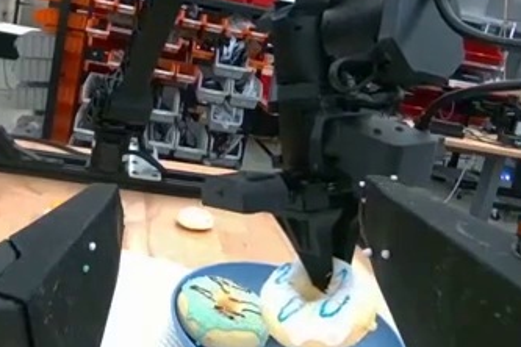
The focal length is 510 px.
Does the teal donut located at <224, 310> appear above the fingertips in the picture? No.
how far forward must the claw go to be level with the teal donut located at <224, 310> Roughly 22.8 centimeters.
